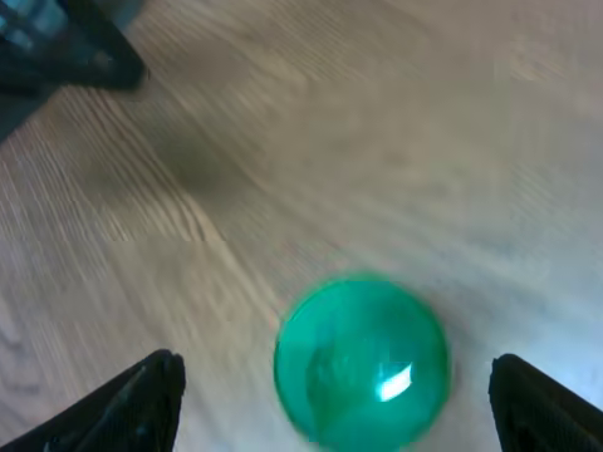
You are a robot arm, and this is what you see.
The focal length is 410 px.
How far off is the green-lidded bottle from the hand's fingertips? 0.050 metres.
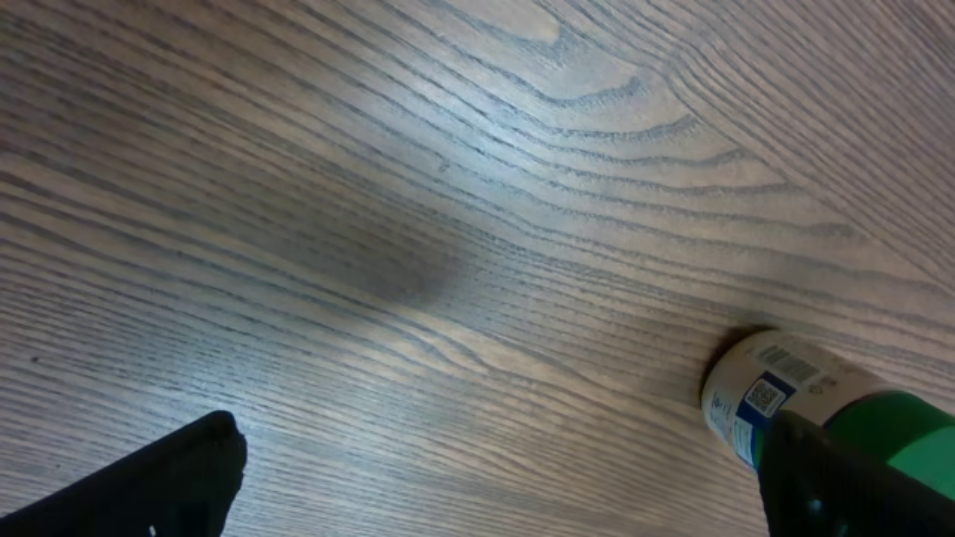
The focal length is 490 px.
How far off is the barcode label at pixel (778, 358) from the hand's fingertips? 0.185 metres.
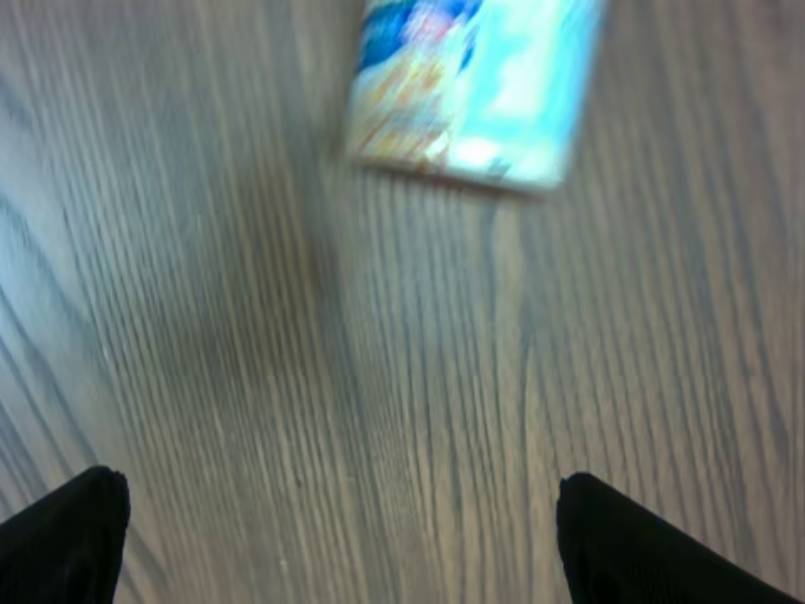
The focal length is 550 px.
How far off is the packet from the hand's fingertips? 0.103 metres.
